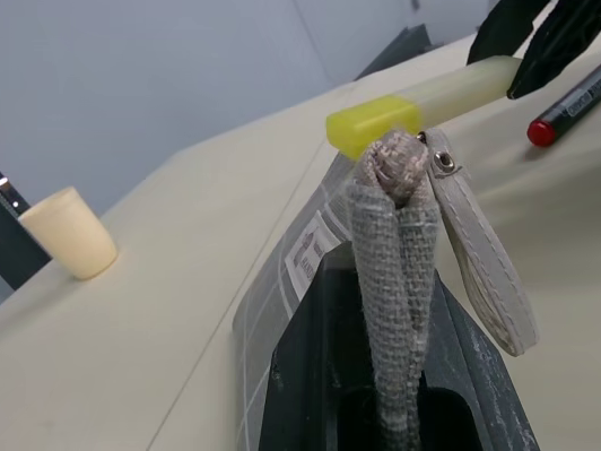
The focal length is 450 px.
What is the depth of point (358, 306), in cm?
7.2
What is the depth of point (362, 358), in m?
0.063
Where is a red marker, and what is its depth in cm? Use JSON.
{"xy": [583, 94], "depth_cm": 28.9}
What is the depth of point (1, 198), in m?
0.757
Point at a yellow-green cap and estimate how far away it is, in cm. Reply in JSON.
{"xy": [373, 127], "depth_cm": 19.2}
